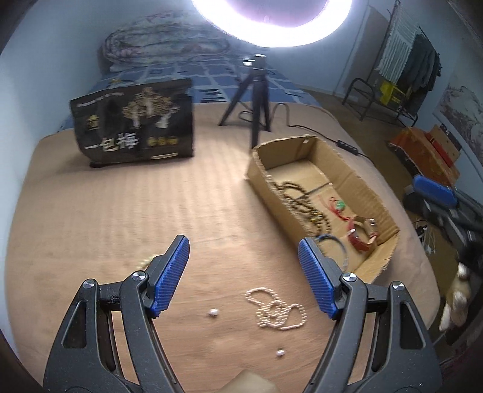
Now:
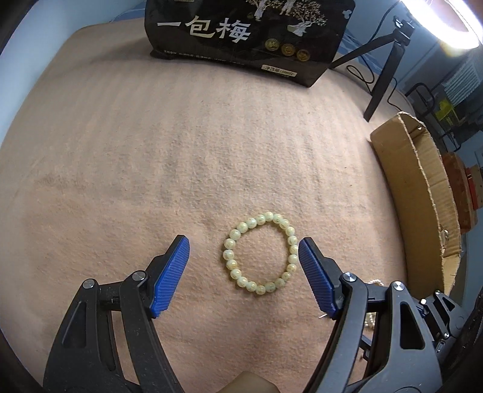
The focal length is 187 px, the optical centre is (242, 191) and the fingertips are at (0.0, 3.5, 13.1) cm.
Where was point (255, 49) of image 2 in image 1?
[144, 148]
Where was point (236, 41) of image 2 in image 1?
[131, 147]
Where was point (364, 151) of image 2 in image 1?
[239, 191]
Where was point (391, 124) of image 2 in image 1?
[251, 160]
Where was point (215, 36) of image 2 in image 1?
[118, 148]
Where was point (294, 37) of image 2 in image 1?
[162, 130]
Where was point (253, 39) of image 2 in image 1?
[141, 142]
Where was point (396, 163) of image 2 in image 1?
[263, 190]
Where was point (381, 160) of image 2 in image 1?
[258, 191]
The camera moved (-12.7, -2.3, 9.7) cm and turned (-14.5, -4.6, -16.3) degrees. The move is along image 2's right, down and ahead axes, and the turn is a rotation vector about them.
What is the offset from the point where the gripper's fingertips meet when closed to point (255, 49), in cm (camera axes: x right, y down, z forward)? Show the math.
Same point in image 1: (144, 148)
Lens distortion: too large to triangulate
Estimated depth ≈ 17.0 cm
Right of the camera ≈ 1.5 cm
Down from the camera ≈ -16.3 cm
From the fingertips = (right, down, depth) - fingertips = (1.5, -16.3, 17.0) - (0.0, 3.5, 13.1) = (1.5, -19.8, 3.9) cm
Between the fingers? no
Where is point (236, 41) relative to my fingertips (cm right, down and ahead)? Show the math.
Same point in image 1: (131, 147)
Lens distortion: too large to triangulate
Estimated depth ≈ 16.2 cm
Right of the camera ≈ -0.7 cm
Down from the camera ≈ -17.0 cm
From the fingertips = (right, down, depth) - fingertips = (-0.7, -17.0, 16.2) - (0.0, 3.5, 13.1) = (-0.7, -20.5, 3.1) cm
Between the fingers? no
